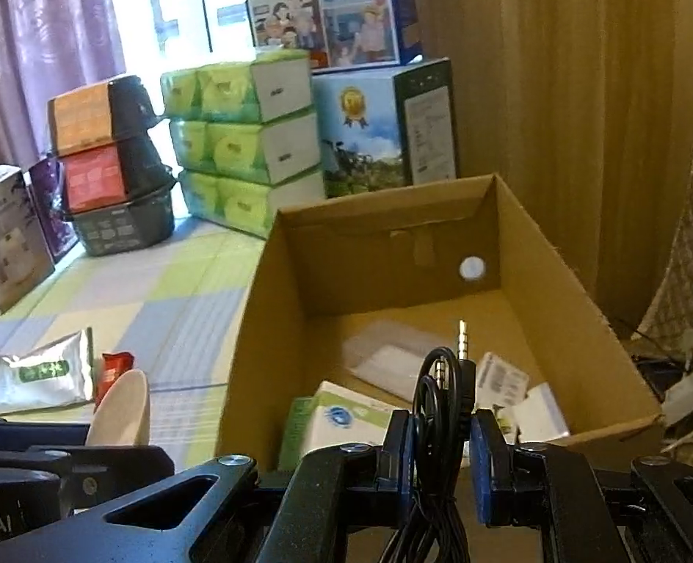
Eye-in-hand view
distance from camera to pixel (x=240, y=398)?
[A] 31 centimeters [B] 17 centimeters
[A]

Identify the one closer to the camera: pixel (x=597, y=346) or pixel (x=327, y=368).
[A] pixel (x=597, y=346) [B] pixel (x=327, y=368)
[A]

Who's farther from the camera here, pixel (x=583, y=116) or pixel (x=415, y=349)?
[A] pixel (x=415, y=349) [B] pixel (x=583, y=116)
[B]

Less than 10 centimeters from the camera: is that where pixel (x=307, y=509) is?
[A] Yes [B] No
[A]

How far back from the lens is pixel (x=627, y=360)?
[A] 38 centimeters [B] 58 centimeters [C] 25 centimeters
[C]

